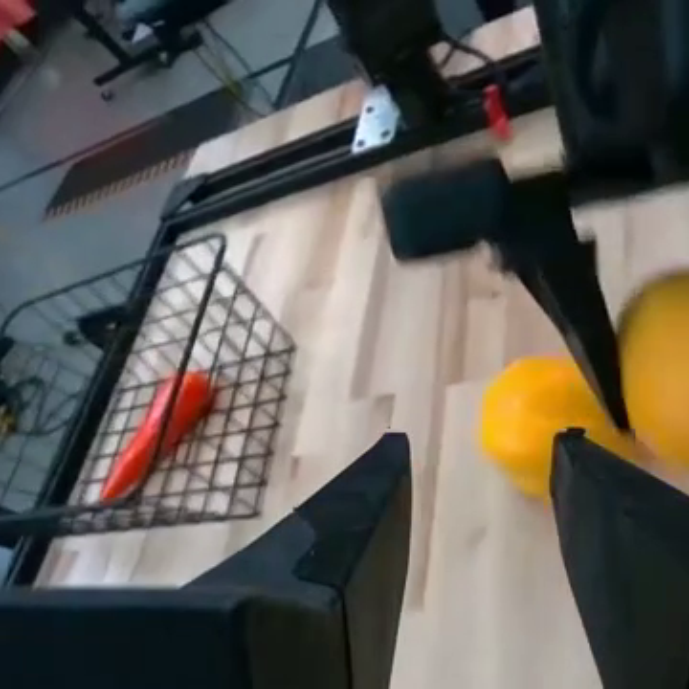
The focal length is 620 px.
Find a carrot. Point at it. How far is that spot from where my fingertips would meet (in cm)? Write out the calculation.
Where the fingertips would meet: at (484, 459), depth ≈ 11.0 cm
Carrot: at (134, 462), depth ≈ 54.6 cm
Ahead = object depth - fingertip depth = 54.6 - 11.0 = 43.6 cm
Right of the fingertips ≈ -26.8 cm
Down from the fingertips ≈ 7.9 cm
Distance = √(ahead² + right² + down²) = √(43.6² + (-26.8)² + 7.9²) = 51.8 cm
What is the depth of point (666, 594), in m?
0.065
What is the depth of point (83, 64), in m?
4.725
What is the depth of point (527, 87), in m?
0.569
